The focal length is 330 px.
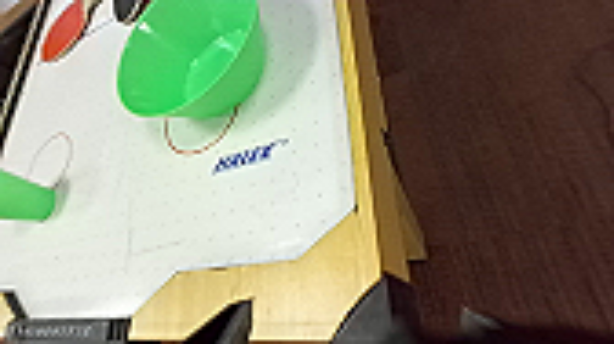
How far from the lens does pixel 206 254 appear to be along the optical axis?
0.315 m

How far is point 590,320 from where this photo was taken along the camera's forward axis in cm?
72.6

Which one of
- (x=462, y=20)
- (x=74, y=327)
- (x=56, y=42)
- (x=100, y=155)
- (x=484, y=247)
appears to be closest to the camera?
(x=74, y=327)

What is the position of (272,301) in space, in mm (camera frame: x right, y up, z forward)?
(-28, -108, 275)

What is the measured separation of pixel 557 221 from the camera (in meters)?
0.800

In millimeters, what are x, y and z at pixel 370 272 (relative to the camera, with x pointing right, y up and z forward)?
(48, -76, 247)

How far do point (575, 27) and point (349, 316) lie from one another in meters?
1.096

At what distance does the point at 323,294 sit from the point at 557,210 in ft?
2.667

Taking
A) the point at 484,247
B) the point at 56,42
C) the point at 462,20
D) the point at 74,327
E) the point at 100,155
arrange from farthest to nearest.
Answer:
1. the point at 462,20
2. the point at 484,247
3. the point at 56,42
4. the point at 100,155
5. the point at 74,327

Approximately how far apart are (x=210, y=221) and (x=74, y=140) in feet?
1.105

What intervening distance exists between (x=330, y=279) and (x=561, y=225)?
31.58 inches

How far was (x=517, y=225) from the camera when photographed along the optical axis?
838 millimetres

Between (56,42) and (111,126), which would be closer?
(111,126)

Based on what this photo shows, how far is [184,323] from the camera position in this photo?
1.013 ft

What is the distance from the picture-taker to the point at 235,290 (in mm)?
295

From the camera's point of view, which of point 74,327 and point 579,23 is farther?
point 579,23

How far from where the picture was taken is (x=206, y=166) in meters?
0.355

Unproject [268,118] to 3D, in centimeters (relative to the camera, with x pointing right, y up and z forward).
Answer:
(-4.0, 5.6, 34.8)

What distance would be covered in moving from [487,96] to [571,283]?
0.526m

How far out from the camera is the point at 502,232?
0.849 m

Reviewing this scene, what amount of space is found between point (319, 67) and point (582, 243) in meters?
0.804

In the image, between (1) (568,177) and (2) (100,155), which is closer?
(2) (100,155)

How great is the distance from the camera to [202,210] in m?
0.335
